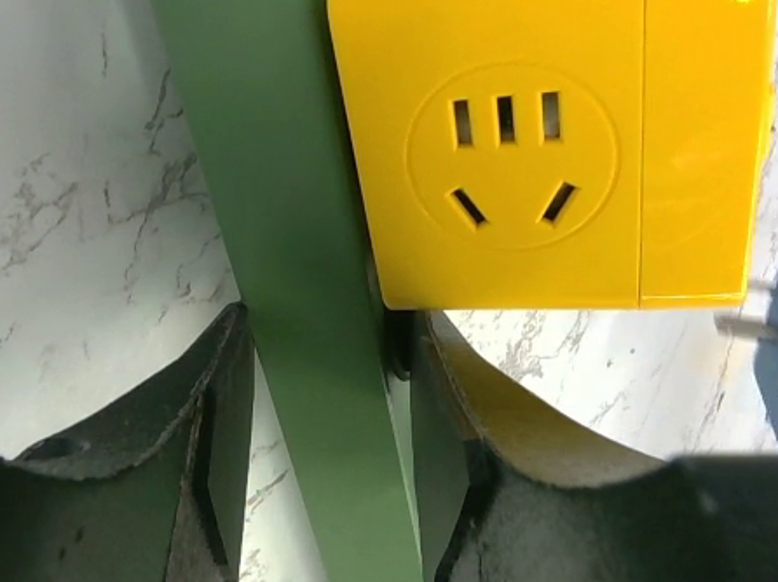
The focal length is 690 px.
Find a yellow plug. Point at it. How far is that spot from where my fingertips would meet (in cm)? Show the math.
Where the fingertips would meet: at (332, 319), depth ≈ 14.9 cm
Yellow plug: at (557, 67), depth ≈ 9.2 cm
Ahead = object depth - fingertip depth = 9.2 - 14.9 = -5.7 cm
Right of the fingertips ≈ 3.1 cm
Down from the fingertips ≈ -4.1 cm
Total distance = √(ahead² + right² + down²) = √((-5.7)² + 3.1² + (-4.1)²) = 7.7 cm
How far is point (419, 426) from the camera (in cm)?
12.2
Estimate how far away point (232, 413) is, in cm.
10.8
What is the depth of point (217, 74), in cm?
11.4
